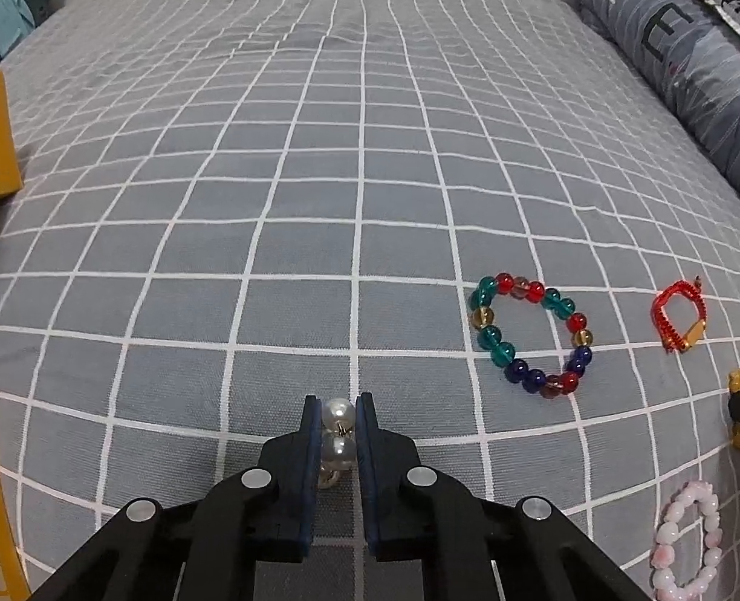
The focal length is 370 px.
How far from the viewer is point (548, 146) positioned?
0.901ft

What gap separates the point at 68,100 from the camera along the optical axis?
279mm

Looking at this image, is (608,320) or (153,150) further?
(153,150)

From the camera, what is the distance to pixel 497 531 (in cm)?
6.2

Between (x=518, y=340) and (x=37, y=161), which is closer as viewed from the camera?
(x=518, y=340)

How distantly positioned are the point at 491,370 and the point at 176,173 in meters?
0.21

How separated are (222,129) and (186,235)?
0.11 meters

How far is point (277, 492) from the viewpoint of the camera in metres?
0.07

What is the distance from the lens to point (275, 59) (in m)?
0.32

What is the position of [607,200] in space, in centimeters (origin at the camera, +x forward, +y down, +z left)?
(24.0, -8.0, -18.7)

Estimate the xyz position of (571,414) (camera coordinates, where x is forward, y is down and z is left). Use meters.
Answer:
(0.141, 0.048, -0.090)

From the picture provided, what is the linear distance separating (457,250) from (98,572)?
187 millimetres

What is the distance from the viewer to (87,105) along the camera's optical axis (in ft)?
0.87

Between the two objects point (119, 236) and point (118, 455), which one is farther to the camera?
point (119, 236)

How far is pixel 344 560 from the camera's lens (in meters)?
0.10

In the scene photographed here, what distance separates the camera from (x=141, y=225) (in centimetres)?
17.3

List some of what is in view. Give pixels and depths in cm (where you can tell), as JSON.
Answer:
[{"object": "pink bead bracelet", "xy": [687, 540]}, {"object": "grey checked bedspread", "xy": [279, 165], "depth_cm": 21.1}, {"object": "multicoloured glass bead bracelet", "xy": [531, 335]}, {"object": "pearl earrings", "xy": [338, 415], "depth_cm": 11.9}]

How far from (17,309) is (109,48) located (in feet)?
1.71
